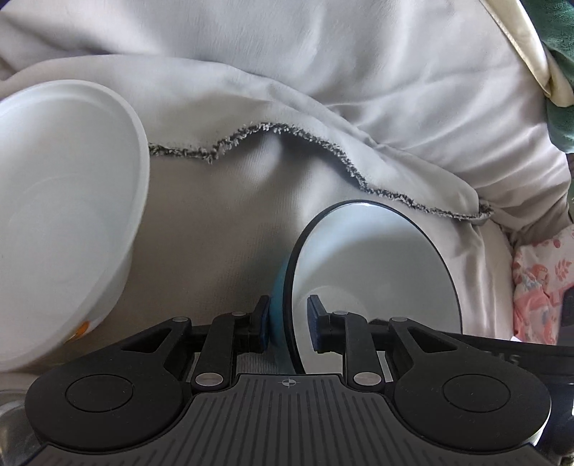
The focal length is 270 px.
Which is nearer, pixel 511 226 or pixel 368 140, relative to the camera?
pixel 368 140

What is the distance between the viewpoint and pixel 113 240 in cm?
15.0

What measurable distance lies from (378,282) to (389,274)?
0.036 feet

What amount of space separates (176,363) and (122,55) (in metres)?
0.260

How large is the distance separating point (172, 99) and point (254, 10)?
116 mm

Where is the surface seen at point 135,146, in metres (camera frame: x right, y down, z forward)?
(-0.068, -0.041, 0.102)

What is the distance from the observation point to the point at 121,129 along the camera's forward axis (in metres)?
0.108

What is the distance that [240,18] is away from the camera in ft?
0.618

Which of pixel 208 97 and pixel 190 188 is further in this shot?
pixel 208 97

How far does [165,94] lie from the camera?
205mm

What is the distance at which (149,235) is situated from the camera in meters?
0.161

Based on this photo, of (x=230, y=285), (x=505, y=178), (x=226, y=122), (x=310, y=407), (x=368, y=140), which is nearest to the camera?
(x=310, y=407)

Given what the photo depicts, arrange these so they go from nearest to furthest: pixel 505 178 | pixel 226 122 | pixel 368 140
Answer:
pixel 226 122
pixel 368 140
pixel 505 178

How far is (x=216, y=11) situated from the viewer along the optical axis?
0.584ft

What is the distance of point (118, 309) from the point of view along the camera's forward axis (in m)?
0.132

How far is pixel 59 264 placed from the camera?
0.417 feet

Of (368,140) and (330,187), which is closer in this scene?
(330,187)

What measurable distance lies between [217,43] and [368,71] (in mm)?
159

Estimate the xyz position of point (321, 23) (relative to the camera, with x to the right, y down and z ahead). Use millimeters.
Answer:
(33, -207, 198)

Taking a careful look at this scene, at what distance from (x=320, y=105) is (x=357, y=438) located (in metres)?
0.307

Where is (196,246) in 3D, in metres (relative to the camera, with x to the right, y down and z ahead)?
(-0.061, 0.006, 0.172)

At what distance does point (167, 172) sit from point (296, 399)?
18.1 centimetres

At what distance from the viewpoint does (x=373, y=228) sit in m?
0.184
